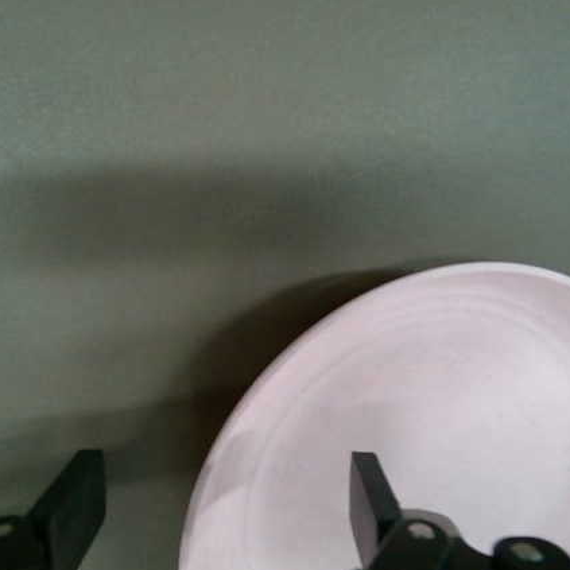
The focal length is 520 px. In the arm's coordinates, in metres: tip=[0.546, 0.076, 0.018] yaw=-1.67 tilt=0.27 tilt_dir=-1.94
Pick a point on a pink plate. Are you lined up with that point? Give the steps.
Pink plate: pixel (514, 402)
Spot straight below the gripper: (222, 483)
Offset right in the picture: about 0.124 m
Offset up in the picture: about 0.009 m
Picture right, in the arm's axes = (cos(yaw), sin(yaw)) = (cos(-1.67), sin(-1.67)) = (-0.099, -0.995)
Picture up, in the arm's axes = (-sin(yaw), cos(yaw)) = (0.995, -0.099)
Move = offset right * picture right + offset up * picture up = 0.124 * (-0.099, -0.995) + 0.009 * (0.995, -0.099) = (-0.003, -0.124) m
New position = tip + move = (0.546, 0.076) + (-0.003, -0.124) = (0.543, -0.048) m
Distance to move = sqrt((-0.003)^2 + (-0.124)^2) = 0.124 m
Lined up (within 0.02 m)? 0.124 >= 0.02, so no
